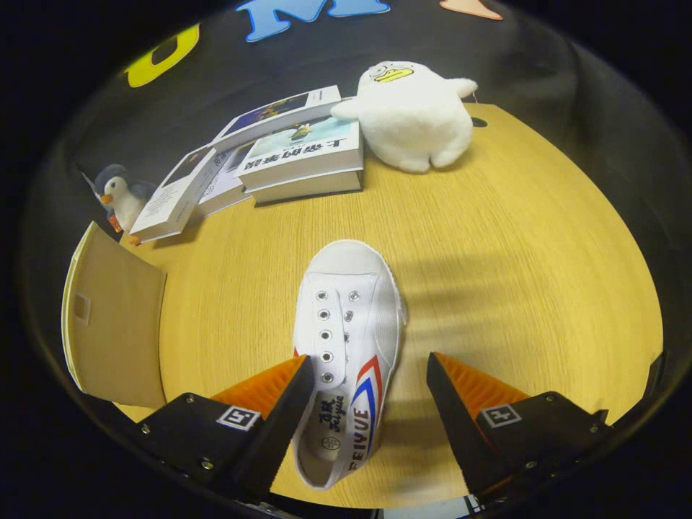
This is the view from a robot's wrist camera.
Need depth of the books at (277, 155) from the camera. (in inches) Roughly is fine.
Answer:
Approx. 11 in
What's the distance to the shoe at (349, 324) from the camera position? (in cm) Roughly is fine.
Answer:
Approx. 16 cm
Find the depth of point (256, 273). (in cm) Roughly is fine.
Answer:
Approx. 27 cm
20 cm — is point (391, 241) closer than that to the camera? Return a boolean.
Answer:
False
